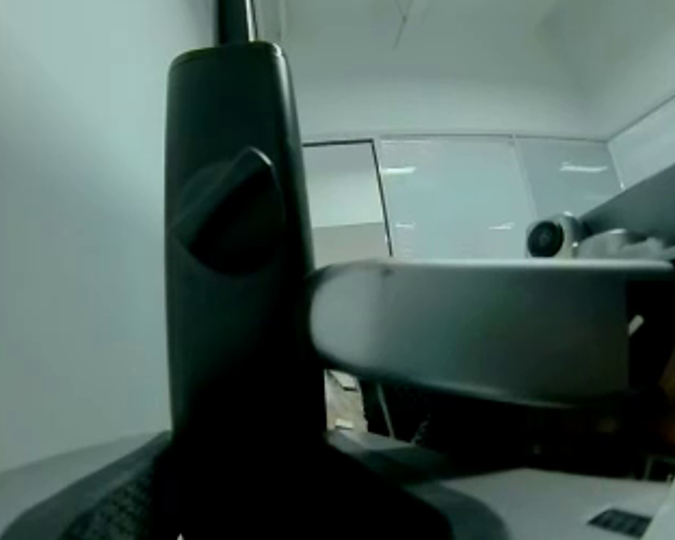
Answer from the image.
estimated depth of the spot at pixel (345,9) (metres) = 2.18
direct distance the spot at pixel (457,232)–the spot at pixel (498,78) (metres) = 1.42
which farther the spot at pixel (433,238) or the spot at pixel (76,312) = spot at pixel (433,238)
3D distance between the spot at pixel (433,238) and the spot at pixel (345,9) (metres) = 1.86
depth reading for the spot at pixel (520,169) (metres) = 2.40
